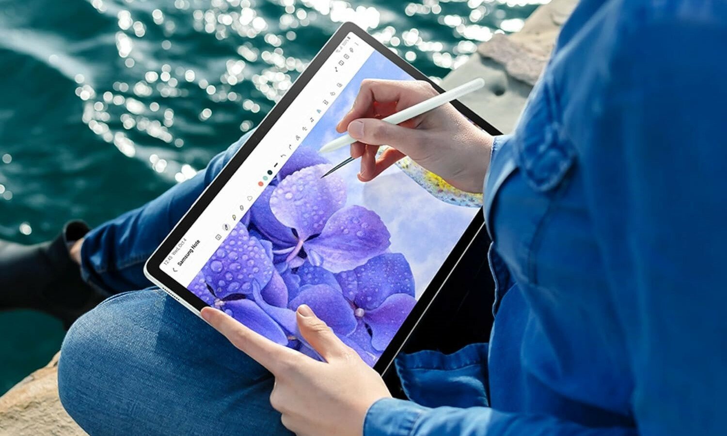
The physical width of the white stylus located at (413, 110) comes out to 0.008m.
The physical width of the tablet located at (322, 221) comes out to 0.203m.
The white stylus located at (413, 110) has a depth from the camera of 0.864m.
In the real scene, the white stylus located at (413, 110) and the tablet located at (322, 221) are separated by 0.119m, point to point.
The longest visible dimension of the white stylus located at (413, 110) is 0.146m.
In camera coordinates, the tablet located at (322, 221) has a depth of 0.887m.
